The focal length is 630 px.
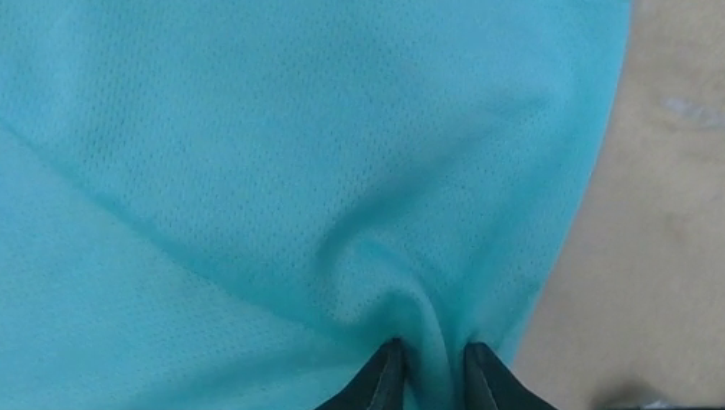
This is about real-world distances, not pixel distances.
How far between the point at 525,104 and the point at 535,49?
1.4 centimetres

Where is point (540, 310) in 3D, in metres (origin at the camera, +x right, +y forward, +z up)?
(0.046, 0.157, -0.027)

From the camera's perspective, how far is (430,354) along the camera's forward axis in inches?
5.61

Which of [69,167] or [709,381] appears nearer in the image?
[69,167]

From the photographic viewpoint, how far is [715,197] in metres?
0.16

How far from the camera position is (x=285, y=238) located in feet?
0.47

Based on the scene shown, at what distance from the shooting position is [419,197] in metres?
0.15

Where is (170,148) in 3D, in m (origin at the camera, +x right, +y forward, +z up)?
(-0.041, 0.142, 0.012)

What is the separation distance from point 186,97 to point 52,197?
0.04 meters

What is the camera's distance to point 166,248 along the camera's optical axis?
0.15 meters

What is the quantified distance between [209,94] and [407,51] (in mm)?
45

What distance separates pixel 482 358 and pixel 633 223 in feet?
0.21

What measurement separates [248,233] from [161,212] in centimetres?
1.9

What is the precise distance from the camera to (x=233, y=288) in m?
0.15

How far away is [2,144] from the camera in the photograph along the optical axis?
0.14 metres

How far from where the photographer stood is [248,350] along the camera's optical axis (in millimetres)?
149

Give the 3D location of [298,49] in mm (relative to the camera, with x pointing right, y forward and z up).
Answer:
(-14, 144, 35)

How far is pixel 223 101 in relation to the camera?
143mm

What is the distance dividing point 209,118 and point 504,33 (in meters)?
0.07

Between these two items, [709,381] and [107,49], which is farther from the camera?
[709,381]

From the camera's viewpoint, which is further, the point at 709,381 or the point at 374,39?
the point at 709,381
